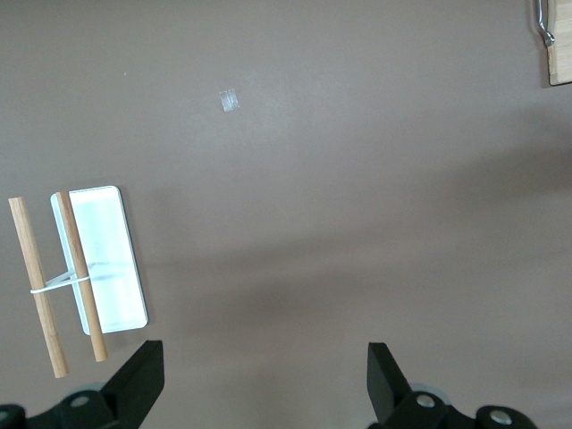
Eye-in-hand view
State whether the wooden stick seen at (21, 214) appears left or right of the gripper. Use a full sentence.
In the photo, the wooden stick seen at (21, 214) is found to the left of the gripper.

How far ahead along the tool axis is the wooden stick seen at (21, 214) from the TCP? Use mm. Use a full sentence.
To be level with the wooden stick seen at (21, 214), the gripper must still advance 259 mm.

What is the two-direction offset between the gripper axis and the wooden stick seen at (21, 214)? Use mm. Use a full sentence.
To center the wooden stick seen at (21, 214) on the tool axis, the gripper moves 317 mm left and 44 mm up.

